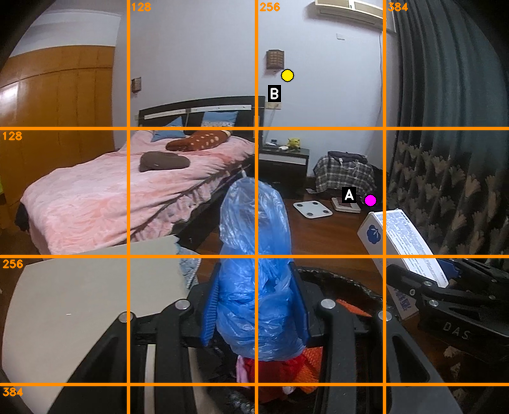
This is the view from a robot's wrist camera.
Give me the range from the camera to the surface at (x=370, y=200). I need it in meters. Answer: 1.78 metres
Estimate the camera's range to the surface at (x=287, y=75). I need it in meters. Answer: 1.68 metres
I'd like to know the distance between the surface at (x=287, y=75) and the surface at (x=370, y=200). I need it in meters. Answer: 1.60 metres
